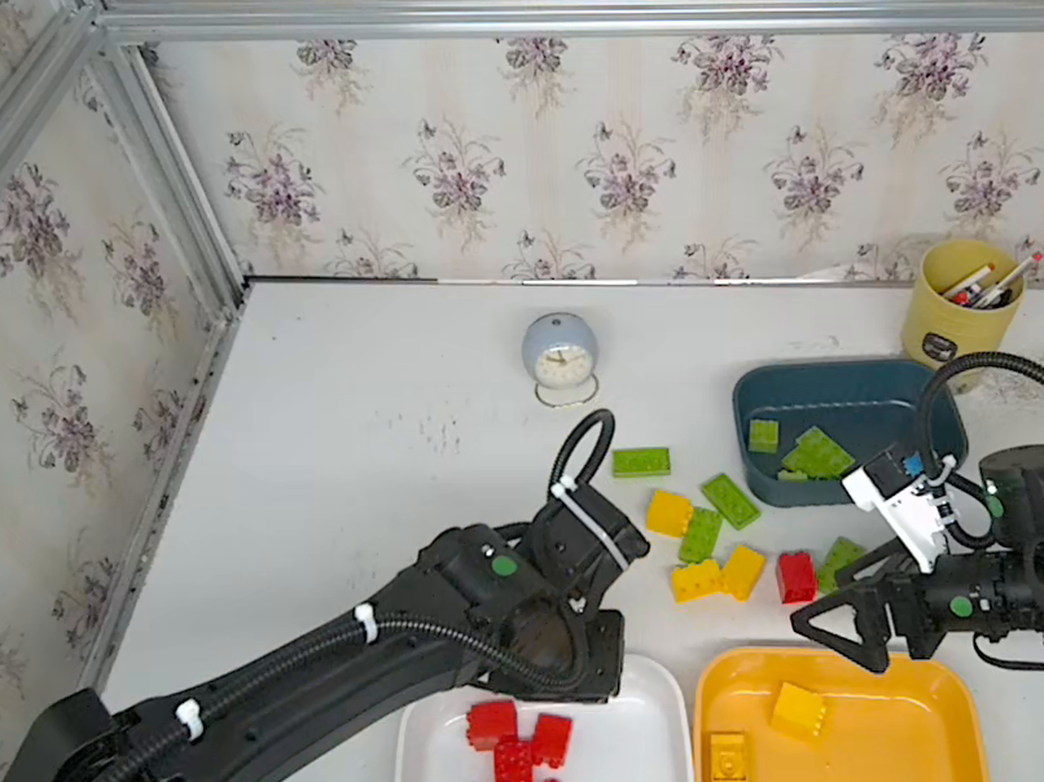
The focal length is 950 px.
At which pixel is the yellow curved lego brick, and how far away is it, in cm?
(729, 743), 84.5 cm
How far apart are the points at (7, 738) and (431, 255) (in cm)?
68.6
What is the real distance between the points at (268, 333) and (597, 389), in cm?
42.5
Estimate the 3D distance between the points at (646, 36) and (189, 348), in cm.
68.4
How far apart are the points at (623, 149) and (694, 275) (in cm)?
20.5
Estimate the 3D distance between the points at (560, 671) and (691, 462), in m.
0.403
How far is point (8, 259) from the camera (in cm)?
85.9
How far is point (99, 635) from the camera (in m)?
0.969
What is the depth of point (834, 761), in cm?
84.9
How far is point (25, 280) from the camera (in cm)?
88.7
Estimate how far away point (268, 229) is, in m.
1.219
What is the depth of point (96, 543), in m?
0.974
